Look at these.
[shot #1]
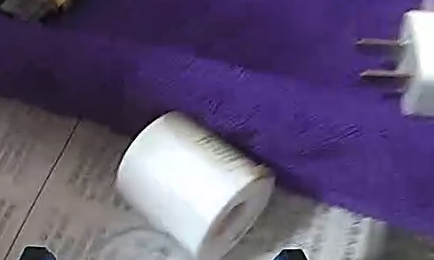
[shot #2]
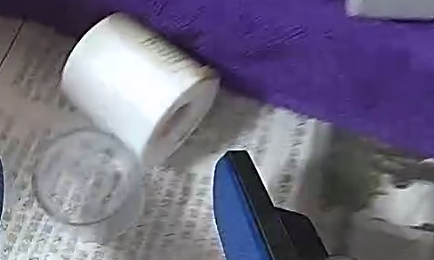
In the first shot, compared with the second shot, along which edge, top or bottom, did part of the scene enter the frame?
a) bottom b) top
b
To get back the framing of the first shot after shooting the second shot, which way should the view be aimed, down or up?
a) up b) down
a
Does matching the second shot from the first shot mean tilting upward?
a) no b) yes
a
